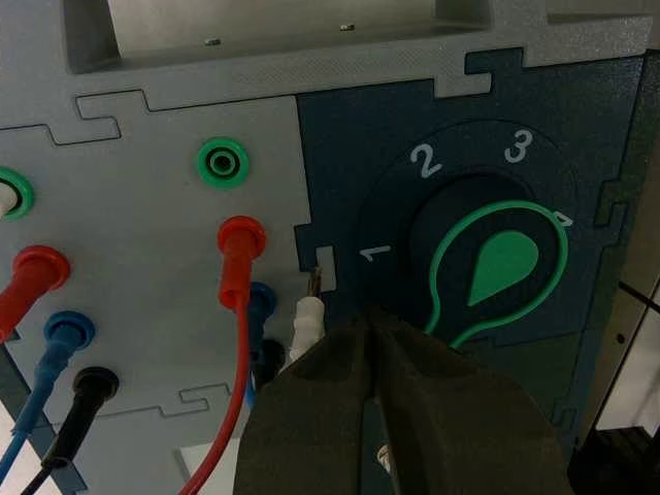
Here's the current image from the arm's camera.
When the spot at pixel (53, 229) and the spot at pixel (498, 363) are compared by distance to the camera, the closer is the spot at pixel (53, 229).
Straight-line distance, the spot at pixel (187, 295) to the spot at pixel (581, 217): 13.1 cm.
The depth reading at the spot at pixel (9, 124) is 11.0 cm.
